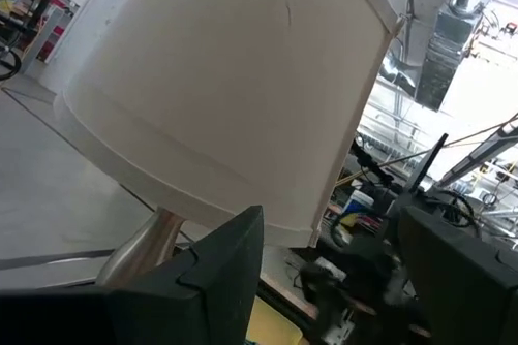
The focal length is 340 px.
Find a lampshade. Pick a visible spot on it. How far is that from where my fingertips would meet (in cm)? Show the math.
Where the fingertips would meet: at (333, 220), depth ~ 11.0 cm
Lampshade: at (227, 97), depth ~ 20.8 cm
Ahead = object depth - fingertip depth = 20.8 - 11.0 = 9.8 cm
Right of the fingertips ~ -5.7 cm
Down from the fingertips ~ -5.9 cm
Distance = sqrt(ahead**2 + right**2 + down**2) = sqrt(9.8**2 + (-5.7)**2 + (-5.9)**2) = 12.8 cm
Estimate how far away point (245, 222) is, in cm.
9.1
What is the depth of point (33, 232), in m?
1.86
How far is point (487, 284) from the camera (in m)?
0.06
